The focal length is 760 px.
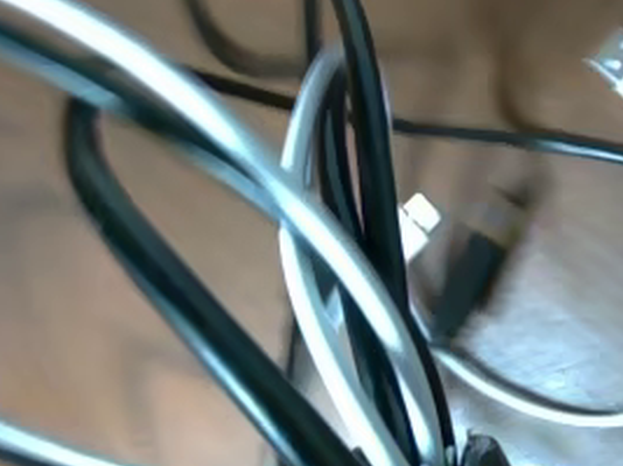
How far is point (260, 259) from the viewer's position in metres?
0.273

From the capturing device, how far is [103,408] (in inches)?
12.60

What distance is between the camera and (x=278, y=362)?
26.4 centimetres

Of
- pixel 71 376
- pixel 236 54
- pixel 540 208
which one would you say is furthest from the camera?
pixel 71 376

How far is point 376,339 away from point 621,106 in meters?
0.134

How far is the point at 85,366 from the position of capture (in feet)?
1.081

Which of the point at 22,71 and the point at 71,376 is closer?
the point at 71,376

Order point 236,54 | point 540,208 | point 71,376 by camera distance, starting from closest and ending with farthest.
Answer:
point 540,208 → point 236,54 → point 71,376

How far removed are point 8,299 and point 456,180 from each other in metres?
0.235

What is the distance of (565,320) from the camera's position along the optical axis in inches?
7.94

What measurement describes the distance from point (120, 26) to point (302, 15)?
0.322ft

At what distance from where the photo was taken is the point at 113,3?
0.335m

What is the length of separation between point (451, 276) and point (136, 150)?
6.07 inches

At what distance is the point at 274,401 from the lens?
0.080 meters

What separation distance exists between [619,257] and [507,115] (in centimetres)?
5.3

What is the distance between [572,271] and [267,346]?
11.3 cm

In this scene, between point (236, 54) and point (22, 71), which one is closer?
point (236, 54)

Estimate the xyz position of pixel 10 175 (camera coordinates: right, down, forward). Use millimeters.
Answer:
(-138, -26, 373)

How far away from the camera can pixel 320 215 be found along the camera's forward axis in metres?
0.100

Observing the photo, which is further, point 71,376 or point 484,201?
point 71,376

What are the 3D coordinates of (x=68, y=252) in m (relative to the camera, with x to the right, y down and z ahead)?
(-0.103, 0.009, 0.341)

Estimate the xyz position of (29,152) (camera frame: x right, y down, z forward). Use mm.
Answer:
(-127, -37, 365)

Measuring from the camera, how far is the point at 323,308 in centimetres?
10.4
